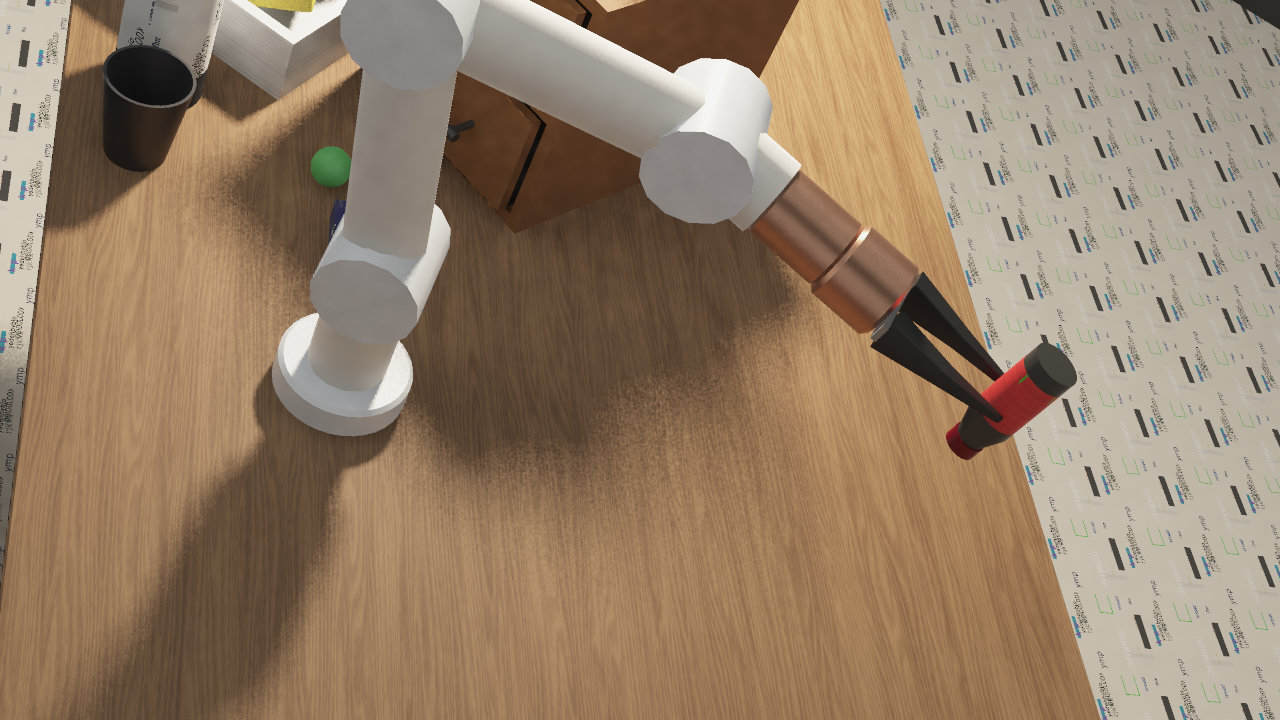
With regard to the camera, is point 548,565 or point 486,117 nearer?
point 548,565

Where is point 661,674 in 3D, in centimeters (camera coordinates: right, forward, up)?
(1.8, 159.5, -26.7)

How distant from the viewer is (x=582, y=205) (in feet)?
6.377

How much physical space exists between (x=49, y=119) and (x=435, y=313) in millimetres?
1541

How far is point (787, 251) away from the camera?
150.2 centimetres

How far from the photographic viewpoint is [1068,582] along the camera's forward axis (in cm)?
317.5

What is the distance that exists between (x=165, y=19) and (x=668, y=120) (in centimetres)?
55.8

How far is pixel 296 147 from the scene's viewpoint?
185.8cm

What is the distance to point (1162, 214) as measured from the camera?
3980 mm

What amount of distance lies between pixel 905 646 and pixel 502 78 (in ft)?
2.164

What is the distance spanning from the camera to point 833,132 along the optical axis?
7.139ft

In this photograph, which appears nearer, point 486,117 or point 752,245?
point 486,117

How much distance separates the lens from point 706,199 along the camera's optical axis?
1491 mm

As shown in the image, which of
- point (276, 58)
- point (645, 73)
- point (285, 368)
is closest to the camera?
point (645, 73)

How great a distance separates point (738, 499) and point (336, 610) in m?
0.415

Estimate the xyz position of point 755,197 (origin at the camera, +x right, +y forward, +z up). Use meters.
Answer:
(0.091, 1.484, 0.128)

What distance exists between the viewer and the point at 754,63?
197.3 cm

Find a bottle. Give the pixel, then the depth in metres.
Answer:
(1014,400), 1.506 metres

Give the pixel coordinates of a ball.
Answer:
(331, 166)
